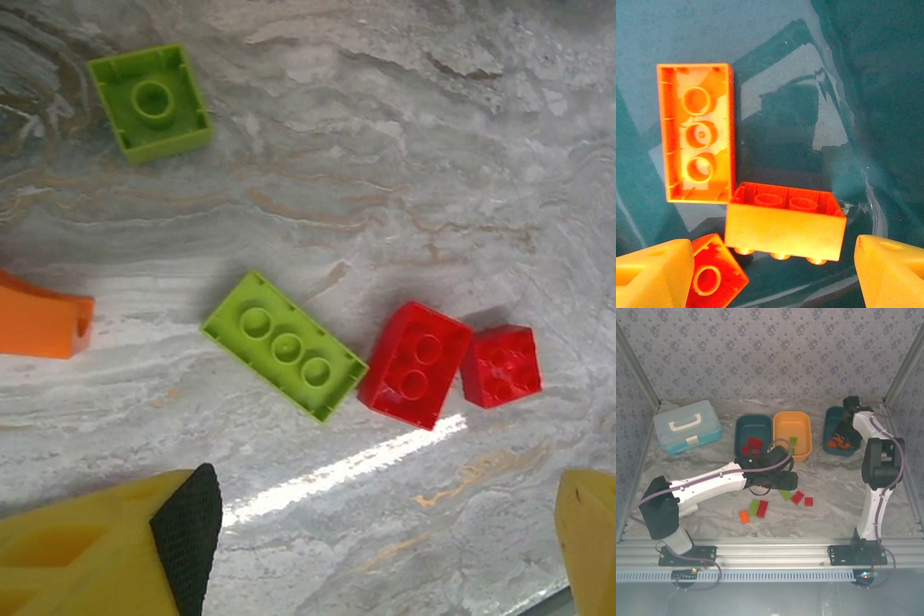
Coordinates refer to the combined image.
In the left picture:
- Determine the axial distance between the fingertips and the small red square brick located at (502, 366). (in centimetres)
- About 13 cm along the axis.
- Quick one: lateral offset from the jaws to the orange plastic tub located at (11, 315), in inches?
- 5 in to the left, more or less.
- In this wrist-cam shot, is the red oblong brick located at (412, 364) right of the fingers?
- yep
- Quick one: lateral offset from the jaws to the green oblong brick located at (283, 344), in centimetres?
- Roughly 4 cm to the left for the green oblong brick located at (283, 344).
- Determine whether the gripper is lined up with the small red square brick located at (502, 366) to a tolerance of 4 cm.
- nope
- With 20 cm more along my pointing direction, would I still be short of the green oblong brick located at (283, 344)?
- nope
